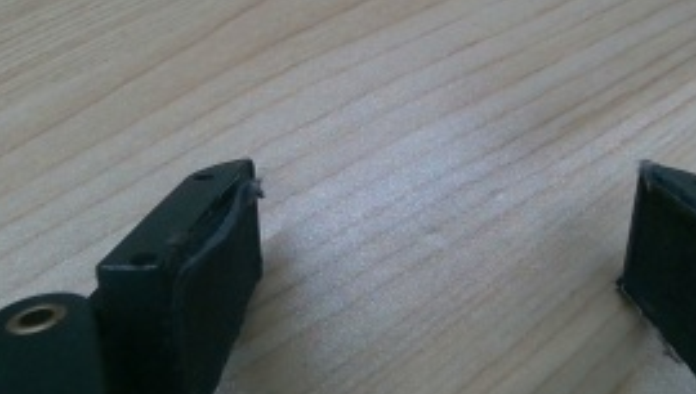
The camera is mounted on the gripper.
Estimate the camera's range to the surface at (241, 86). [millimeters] Looks like 128 mm.
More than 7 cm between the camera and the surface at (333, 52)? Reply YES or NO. YES
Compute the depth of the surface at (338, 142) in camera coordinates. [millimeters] Close to 120 mm.
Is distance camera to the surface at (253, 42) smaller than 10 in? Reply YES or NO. YES
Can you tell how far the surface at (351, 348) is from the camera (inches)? It's 4.0 in away.
